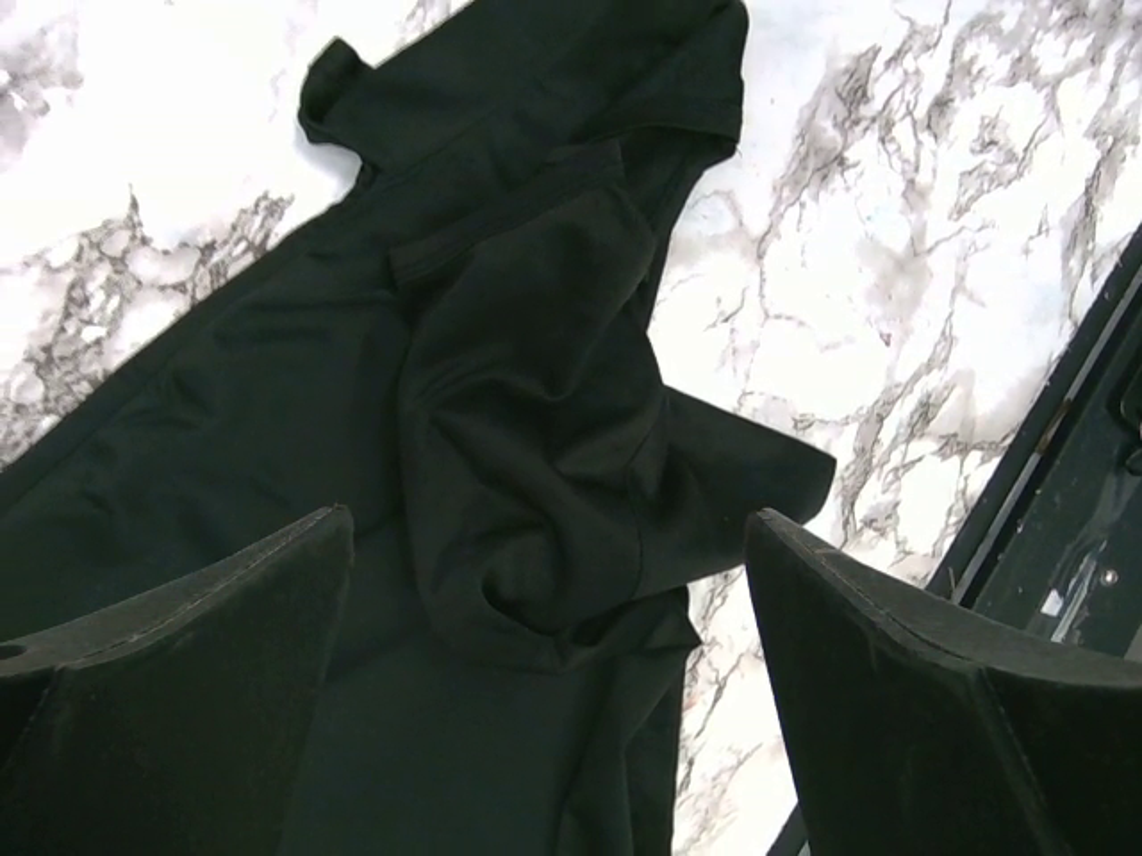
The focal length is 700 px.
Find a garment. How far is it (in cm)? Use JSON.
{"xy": [434, 366], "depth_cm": 26.5}
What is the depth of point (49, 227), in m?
0.256
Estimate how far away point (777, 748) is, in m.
0.365
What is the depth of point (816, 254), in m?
0.359
